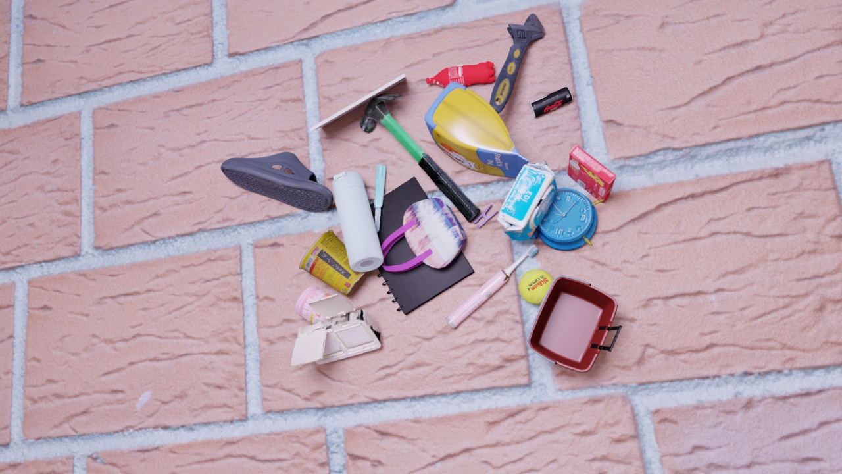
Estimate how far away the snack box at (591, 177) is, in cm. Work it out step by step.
Edge pixels: (569, 158), (611, 191)
Real size ≈ 9.7 cm
Size in the image = sqrt((611 - 569)^2 + (191 - 158)^2) = 53 px
Focal length ≈ 600 px
Distance from the camera = focal length * real size / size in the image = 600 * 9.7 / 53 = 109.8 cm
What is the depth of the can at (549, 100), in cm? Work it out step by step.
Edge pixels: (532, 110), (570, 92)
Real size ≈ 8.2 cm
Size in the image = sqrt((570 - 532)^2 + (110 - 92)^2) = 42 px
Distance from the camera = focal length * real size / size in the image = 600 * 8.2 / 42 = 117.1 cm
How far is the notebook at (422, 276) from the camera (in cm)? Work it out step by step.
Edge pixels: (385, 195), (445, 291)
Real size ≈ 22.5 cm
Size in the image = sqrt((445 - 385)^2 + (291 - 195)^2) = 113 px
Distance from the camera = focal length * real size / size in the image = 600 * 22.5 / 113 = 119.5 cm
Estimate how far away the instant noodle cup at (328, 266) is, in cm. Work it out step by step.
Edge pixels: (311, 245), (356, 282)
Real size ≈ 11.6 cm
Size in the image = sqrt((356 - 311)^2 + (282 - 245)^2) = 58 px
Distance from the camera = focal length * real size / size in the image = 600 * 11.6 / 58 = 120.0 cm
